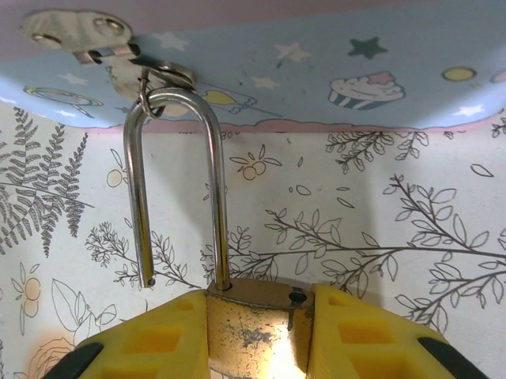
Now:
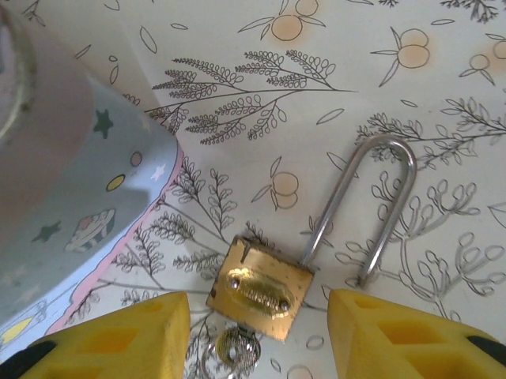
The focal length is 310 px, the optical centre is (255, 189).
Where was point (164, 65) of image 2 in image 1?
out of view
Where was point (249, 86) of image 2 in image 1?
out of view
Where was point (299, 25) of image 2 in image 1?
out of view
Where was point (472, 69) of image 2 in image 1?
out of view
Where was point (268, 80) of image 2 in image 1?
out of view
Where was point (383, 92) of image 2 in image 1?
out of view
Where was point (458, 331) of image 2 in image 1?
on the gripper
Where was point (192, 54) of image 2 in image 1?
out of view
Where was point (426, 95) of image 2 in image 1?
out of view
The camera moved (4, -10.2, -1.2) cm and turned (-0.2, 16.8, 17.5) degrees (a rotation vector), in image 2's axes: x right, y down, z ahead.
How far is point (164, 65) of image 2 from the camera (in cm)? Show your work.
Same point in image 1: out of view, so can't triangulate
Estimated depth ≈ 12.3 cm
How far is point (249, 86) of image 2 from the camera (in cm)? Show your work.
Same point in image 1: out of view, so can't triangulate
Estimated depth ≈ 11.8 cm
